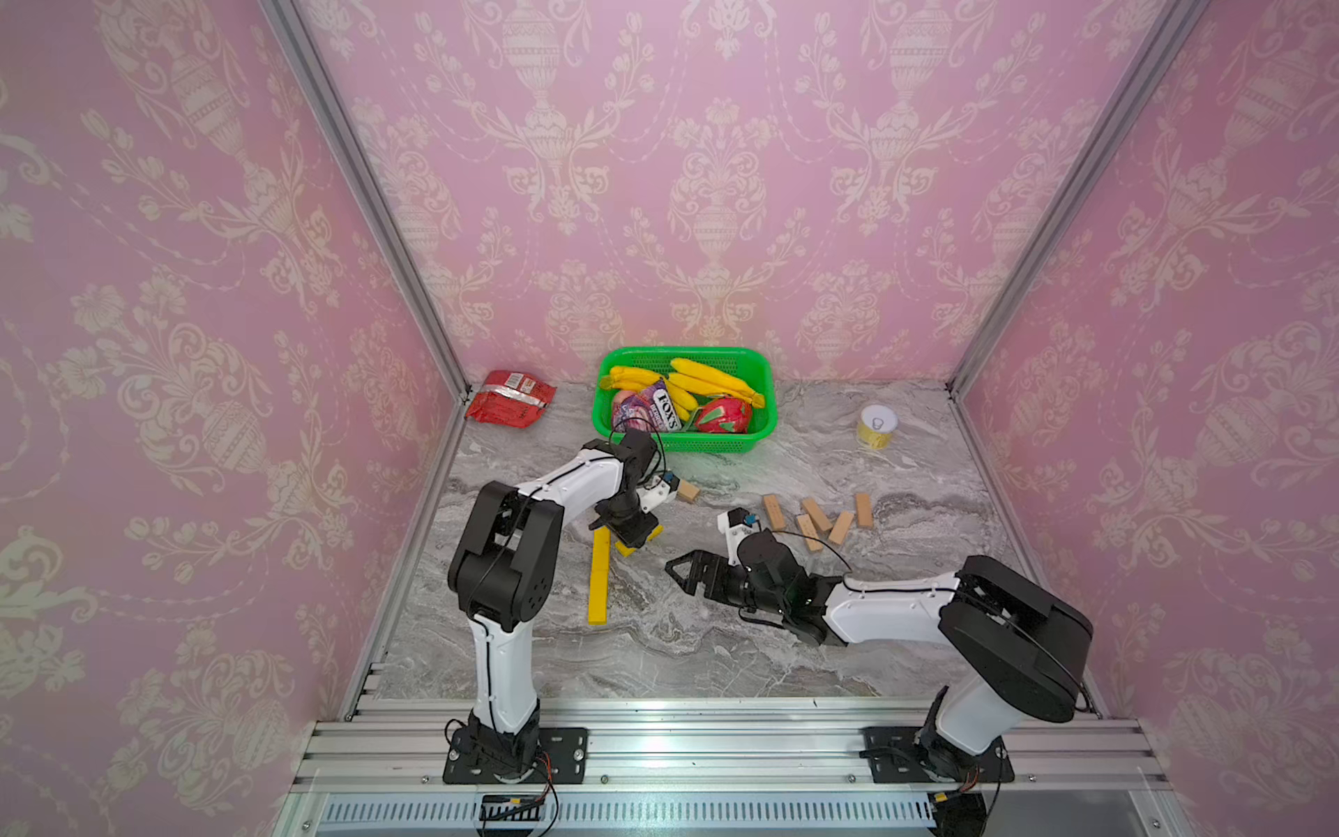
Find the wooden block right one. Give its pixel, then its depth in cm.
(775, 513), 100.1 cm
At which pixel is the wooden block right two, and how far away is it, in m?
(820, 521), 0.991 m
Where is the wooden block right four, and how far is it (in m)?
(864, 500), 1.031 m
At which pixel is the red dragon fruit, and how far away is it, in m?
(727, 413), 1.058 m
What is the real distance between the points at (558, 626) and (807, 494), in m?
0.532
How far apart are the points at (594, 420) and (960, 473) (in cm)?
76.5
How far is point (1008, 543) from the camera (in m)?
0.977
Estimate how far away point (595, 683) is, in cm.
82.3
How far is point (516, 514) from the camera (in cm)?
57.1
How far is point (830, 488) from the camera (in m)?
1.052
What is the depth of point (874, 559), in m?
0.953
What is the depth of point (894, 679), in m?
0.825
